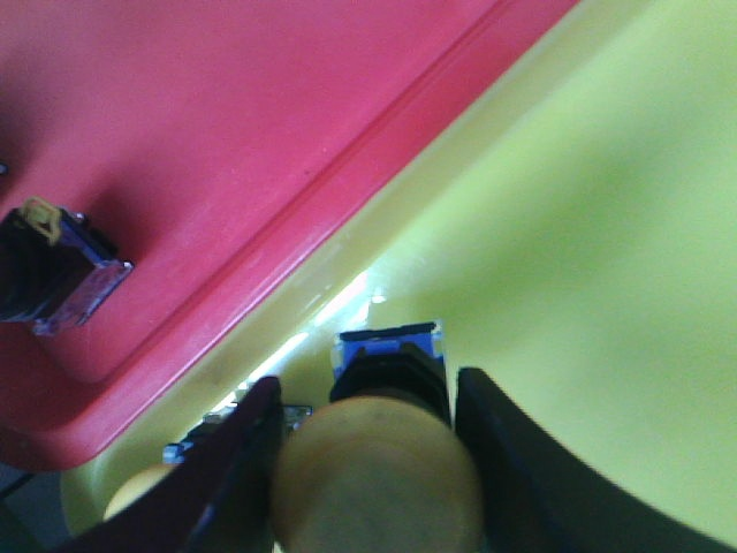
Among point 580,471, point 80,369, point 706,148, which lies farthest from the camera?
point 80,369

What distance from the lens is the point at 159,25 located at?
21.6 cm

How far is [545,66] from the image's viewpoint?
0.644ft

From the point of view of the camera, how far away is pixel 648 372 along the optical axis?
195mm

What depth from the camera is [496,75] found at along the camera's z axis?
172 mm

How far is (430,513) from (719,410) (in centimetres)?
15.9

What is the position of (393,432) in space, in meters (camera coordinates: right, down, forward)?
(0.004, 0.025, 0.082)

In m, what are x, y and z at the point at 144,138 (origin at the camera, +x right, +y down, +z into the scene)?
(-0.084, -0.047, 0.217)

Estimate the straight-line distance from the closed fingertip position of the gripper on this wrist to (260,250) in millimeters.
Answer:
83

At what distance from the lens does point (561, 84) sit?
0.197 m

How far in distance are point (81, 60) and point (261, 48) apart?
0.236ft

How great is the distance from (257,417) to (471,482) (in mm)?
35

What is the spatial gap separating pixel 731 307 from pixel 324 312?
139 millimetres

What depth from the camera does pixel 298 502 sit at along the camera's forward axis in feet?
0.268

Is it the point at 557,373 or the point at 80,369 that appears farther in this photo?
the point at 80,369

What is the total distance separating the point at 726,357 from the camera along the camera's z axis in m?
0.192

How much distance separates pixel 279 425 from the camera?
0.323 feet

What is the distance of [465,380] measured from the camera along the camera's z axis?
106mm

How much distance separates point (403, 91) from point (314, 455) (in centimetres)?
15.0

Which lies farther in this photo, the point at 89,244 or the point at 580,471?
the point at 89,244

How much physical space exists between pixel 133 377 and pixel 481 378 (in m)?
0.128

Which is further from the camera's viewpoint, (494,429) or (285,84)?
(285,84)

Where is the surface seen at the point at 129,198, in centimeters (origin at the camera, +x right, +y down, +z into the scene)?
(-9.0, -2.5, 21.8)

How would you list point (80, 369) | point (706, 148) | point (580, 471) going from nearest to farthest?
point (580, 471) < point (706, 148) < point (80, 369)

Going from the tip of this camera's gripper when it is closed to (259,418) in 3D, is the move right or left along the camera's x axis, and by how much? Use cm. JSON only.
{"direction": "left", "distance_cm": 2.0}

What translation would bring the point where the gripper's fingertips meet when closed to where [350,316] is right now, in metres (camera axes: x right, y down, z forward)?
(-0.008, -0.012, 0.092)

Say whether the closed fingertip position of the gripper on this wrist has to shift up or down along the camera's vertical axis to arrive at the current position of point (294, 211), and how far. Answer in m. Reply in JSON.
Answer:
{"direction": "up", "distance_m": 0.048}
